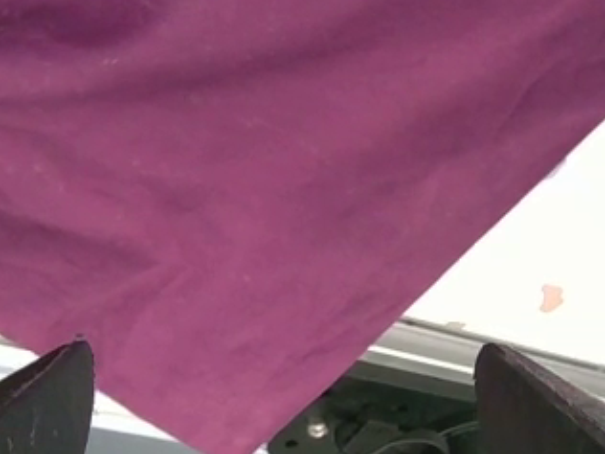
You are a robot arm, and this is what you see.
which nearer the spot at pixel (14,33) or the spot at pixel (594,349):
The spot at pixel (14,33)
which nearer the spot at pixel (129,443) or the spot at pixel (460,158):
The spot at pixel (460,158)
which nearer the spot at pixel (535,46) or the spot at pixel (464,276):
The spot at pixel (535,46)
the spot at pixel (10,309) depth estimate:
10.9 inches
